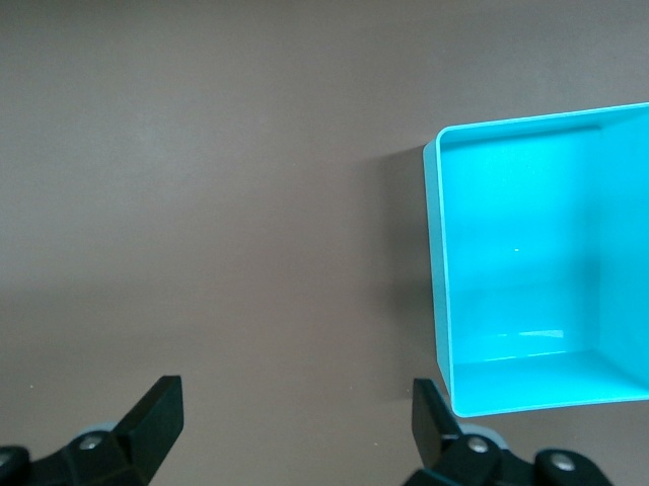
Q1. how far between pixel (426, 377) and the bin near (438, 254)
(in inches)
A1. 8

Q2. Work out how far the bin near (438, 254) is from the camera's viewpoint. (in inches)
A2. 18

Q3. Let me know the depth of pixel (68, 304). (in inches)
A3. 21

Q4. What is the depth value of pixel (532, 219), in inches?
A4. 20

